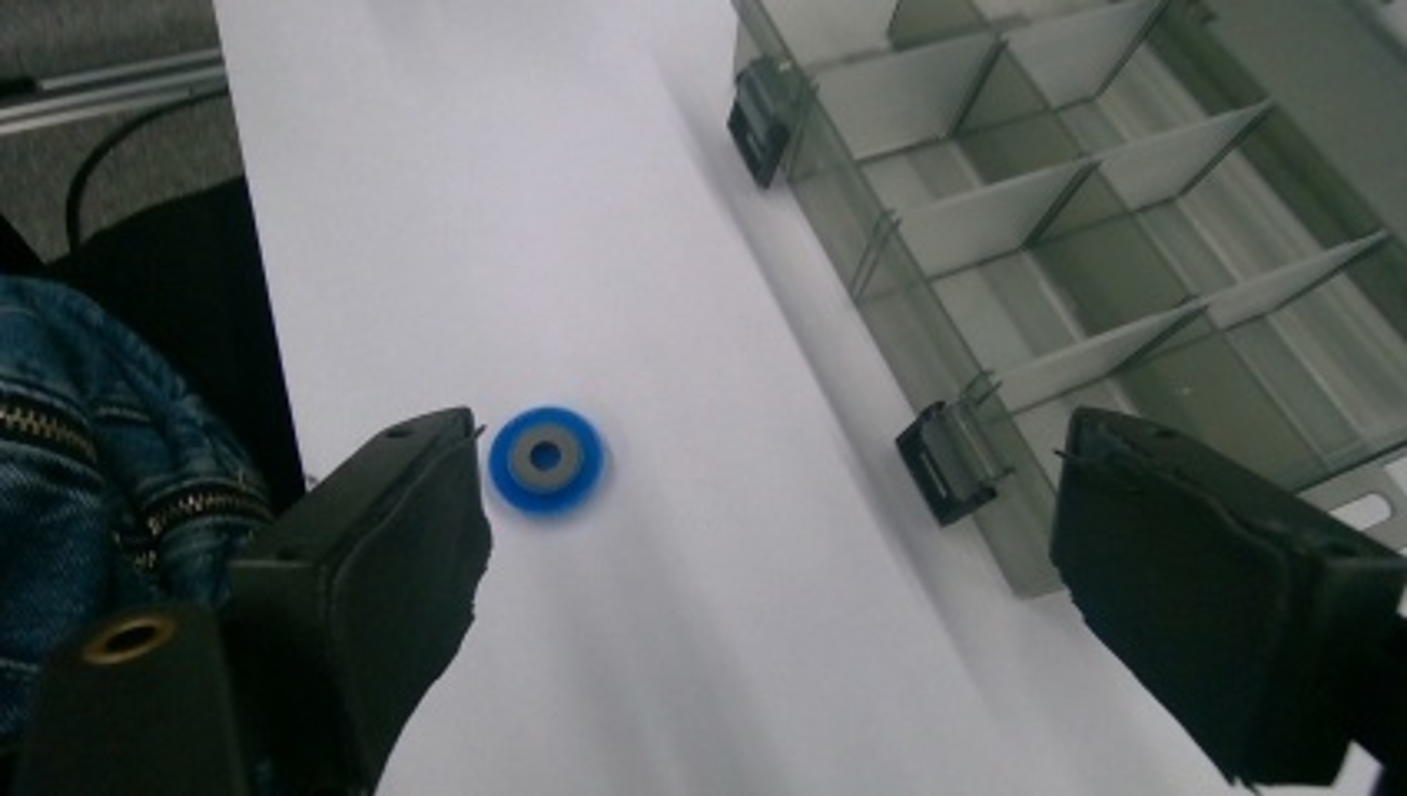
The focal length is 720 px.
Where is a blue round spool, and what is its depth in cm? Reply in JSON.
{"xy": [545, 456], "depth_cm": 18.7}
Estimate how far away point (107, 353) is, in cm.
25.8
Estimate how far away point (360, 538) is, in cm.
6.5
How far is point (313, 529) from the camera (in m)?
0.07
